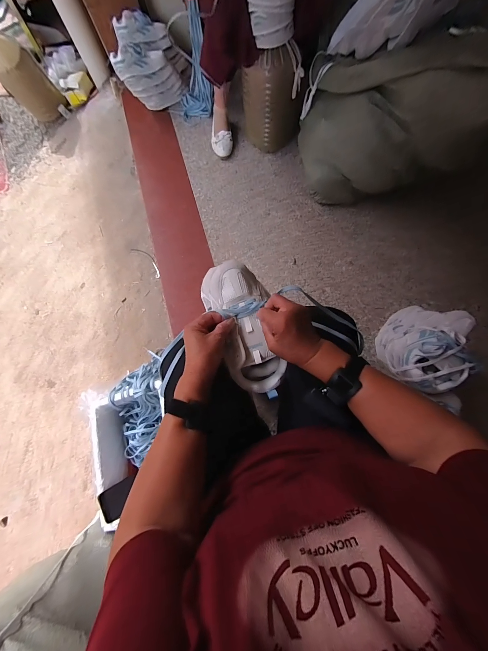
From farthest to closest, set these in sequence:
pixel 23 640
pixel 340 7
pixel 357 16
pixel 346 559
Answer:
pixel 340 7 > pixel 357 16 > pixel 23 640 > pixel 346 559

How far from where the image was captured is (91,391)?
30.65 inches

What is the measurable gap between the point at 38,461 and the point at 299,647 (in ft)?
3.717

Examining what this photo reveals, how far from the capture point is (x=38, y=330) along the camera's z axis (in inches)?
41.35

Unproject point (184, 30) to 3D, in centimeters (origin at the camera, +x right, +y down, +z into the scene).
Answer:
(-24.9, -123.9, 108.3)

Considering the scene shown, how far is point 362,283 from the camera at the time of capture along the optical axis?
36.23 inches

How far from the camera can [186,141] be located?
115.3 cm

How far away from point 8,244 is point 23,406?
2.398 feet

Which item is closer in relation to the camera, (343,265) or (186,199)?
(343,265)

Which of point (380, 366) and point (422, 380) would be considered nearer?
point (422, 380)

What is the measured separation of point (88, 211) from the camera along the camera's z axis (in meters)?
1.149

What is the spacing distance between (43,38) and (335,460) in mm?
2213

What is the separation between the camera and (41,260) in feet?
3.700

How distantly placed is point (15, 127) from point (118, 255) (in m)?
1.071

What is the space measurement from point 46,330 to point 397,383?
4.025 feet

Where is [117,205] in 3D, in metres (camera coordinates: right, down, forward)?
(-0.545, -0.514, 1.107)

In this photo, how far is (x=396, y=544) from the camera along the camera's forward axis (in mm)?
192

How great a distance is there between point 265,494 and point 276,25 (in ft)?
3.806

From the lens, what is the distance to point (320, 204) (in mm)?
1022

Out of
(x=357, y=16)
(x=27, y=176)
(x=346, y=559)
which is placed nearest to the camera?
(x=346, y=559)

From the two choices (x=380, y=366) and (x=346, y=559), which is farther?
(x=380, y=366)

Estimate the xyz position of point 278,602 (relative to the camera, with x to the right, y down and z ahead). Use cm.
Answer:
(2.5, 19.9, 18.5)

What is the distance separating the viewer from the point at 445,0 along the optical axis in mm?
668
